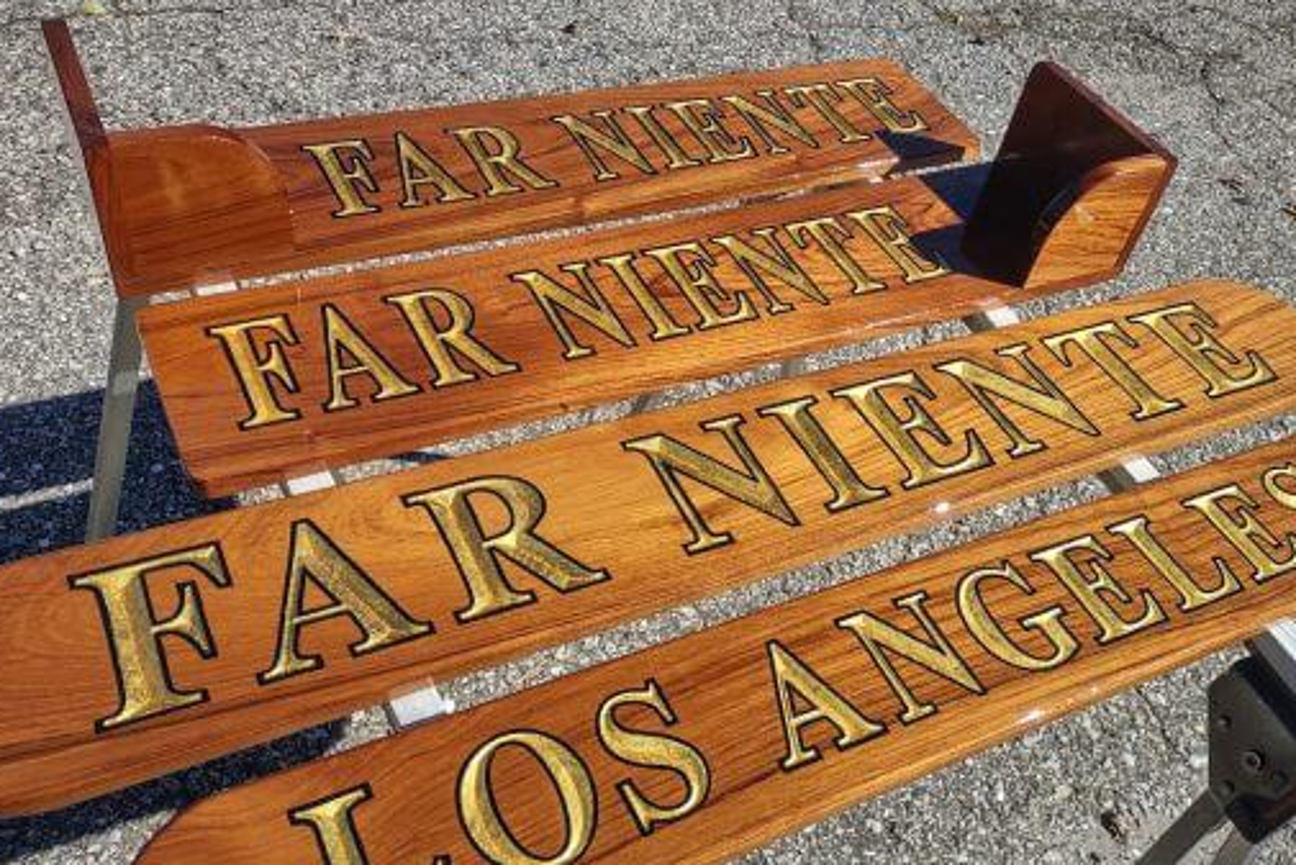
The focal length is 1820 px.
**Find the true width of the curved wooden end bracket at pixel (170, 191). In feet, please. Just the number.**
0.6

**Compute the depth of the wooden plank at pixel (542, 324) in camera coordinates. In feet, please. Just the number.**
6.0

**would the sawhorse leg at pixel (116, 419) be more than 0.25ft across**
Nope.

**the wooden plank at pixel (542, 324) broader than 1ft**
Nope.

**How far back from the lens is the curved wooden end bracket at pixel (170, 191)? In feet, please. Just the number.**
5.7

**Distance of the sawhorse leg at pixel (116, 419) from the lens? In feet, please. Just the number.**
6.6

